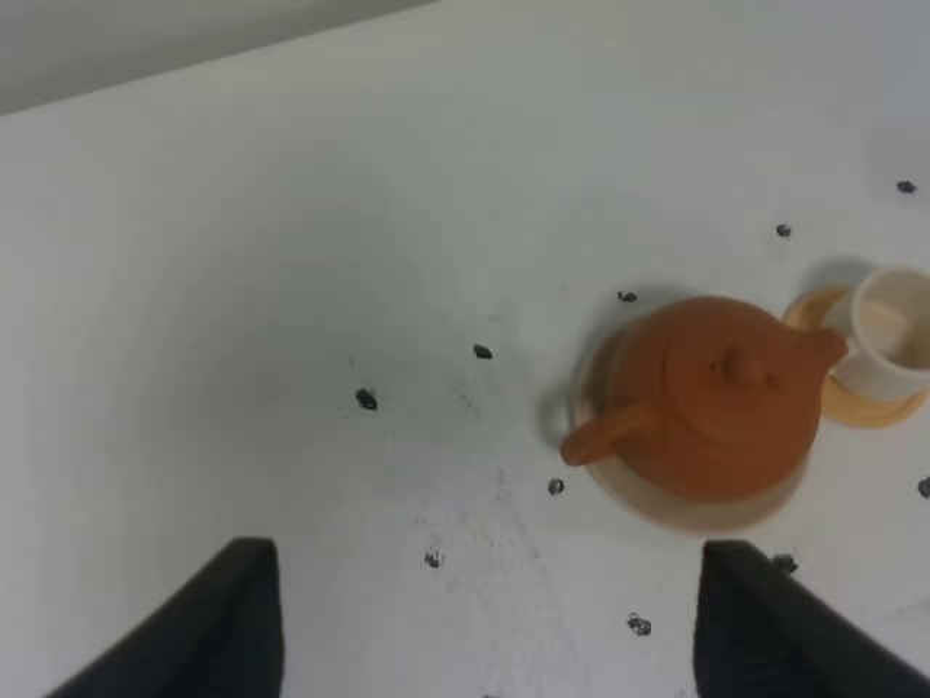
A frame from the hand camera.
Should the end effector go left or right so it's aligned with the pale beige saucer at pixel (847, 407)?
Right.
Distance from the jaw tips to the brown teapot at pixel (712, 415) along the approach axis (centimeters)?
Approx. 20.5cm.
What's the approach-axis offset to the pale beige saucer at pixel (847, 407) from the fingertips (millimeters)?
Approx. 271mm.
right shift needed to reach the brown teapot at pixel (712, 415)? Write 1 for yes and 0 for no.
1
